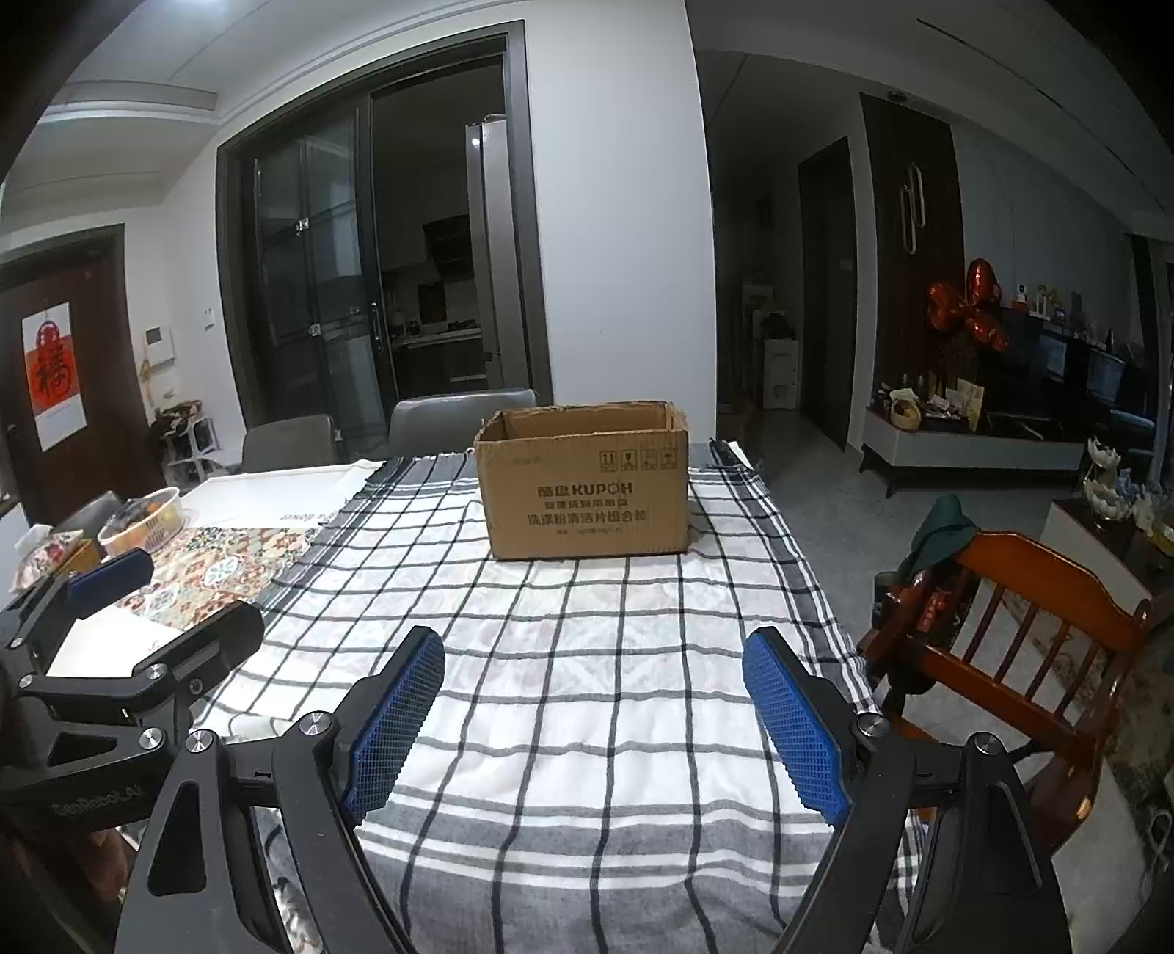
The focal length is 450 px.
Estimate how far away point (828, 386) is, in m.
2.89
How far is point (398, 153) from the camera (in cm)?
271.4
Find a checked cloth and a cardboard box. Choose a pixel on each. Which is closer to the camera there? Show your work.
Checked cloth: pixel (593, 789), depth ≈ 27.9 cm
Cardboard box: pixel (572, 481), depth ≈ 49.7 cm
Compare the depths: 27.9 < 49.7
Closer: checked cloth
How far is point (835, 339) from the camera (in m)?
2.68
